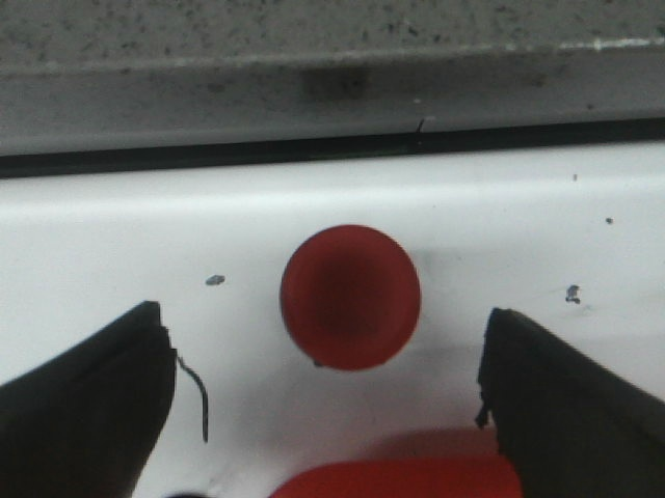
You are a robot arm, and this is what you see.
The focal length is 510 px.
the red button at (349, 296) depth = 14.0 cm
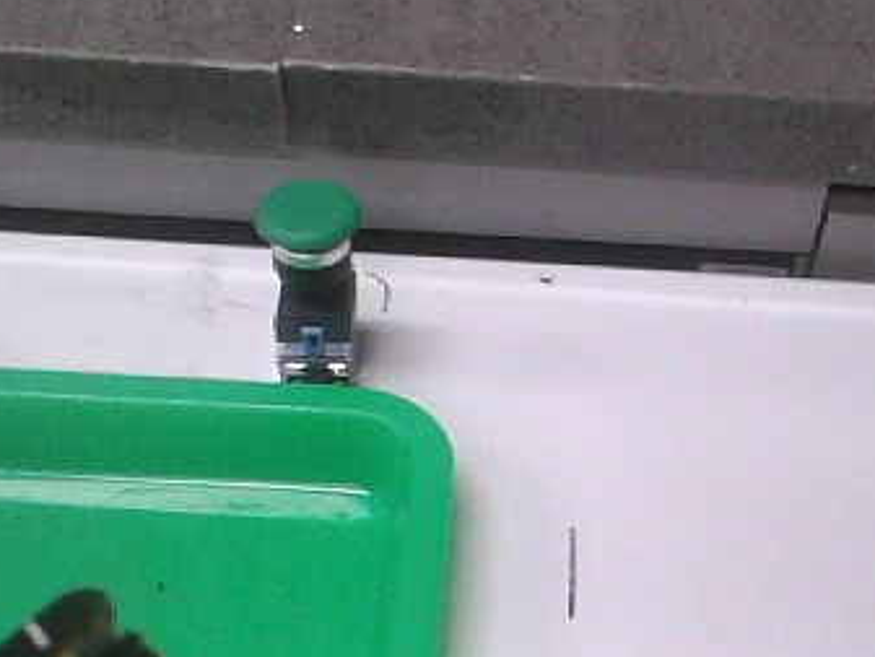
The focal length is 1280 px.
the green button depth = 45.5 cm
